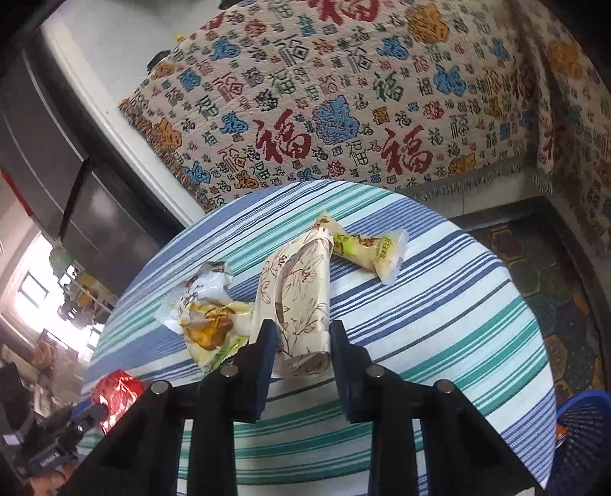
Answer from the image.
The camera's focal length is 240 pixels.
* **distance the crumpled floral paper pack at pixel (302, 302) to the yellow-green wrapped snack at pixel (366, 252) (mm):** 57
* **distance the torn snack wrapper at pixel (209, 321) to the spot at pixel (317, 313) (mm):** 89
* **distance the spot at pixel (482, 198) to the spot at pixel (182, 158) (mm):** 802
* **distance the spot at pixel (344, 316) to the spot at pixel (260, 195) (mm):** 247
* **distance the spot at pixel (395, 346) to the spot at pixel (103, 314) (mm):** 1954
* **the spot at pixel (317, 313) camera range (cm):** 11
